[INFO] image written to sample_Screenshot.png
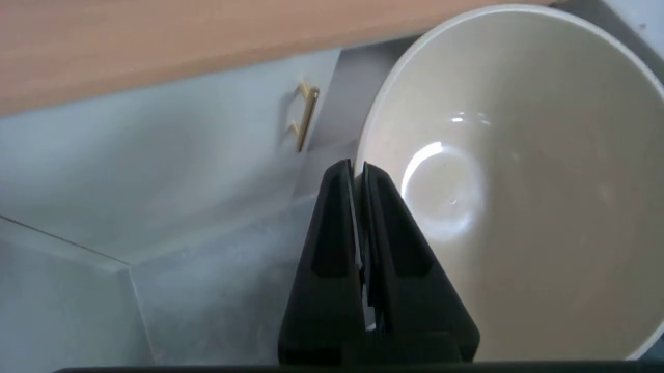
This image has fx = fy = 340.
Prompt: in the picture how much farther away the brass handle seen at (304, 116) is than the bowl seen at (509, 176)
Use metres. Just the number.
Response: 0.246

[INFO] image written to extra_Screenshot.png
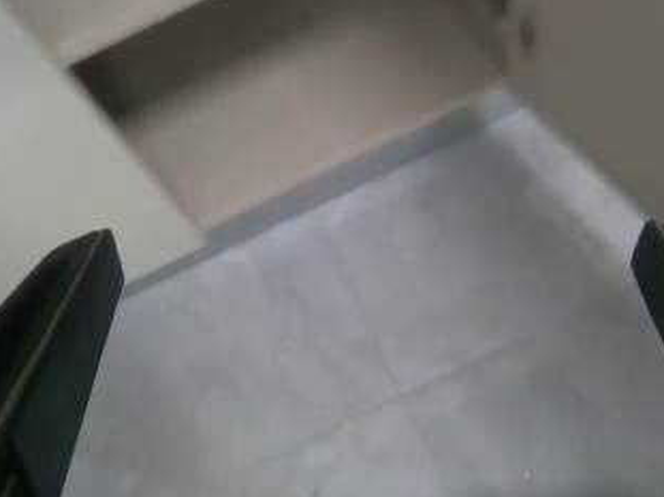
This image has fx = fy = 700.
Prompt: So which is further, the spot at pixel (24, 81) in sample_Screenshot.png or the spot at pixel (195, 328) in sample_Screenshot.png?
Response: spot at pixel (195, 328) in sample_Screenshot.png

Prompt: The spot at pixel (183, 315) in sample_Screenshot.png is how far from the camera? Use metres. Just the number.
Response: 0.887

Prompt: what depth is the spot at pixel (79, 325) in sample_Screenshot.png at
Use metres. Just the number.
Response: 0.537

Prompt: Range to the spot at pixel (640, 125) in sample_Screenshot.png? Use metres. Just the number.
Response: 0.140

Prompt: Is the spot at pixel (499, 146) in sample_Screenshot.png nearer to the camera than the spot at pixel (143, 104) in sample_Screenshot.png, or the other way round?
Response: spot at pixel (499, 146) in sample_Screenshot.png

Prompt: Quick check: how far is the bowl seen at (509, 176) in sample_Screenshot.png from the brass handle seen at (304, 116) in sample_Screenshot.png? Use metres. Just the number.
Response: 0.287

